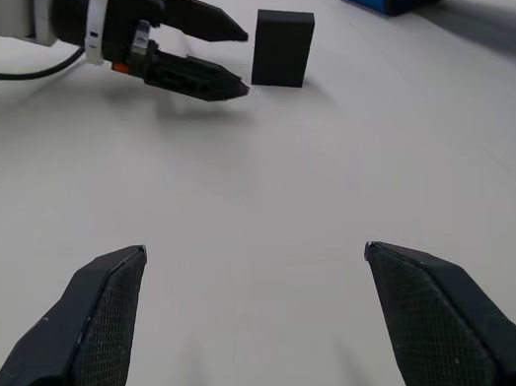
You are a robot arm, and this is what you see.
(1) Tell me the width of the small black box located at x=285, y=32 in the real world.
Solution: about 4.2 centimeters
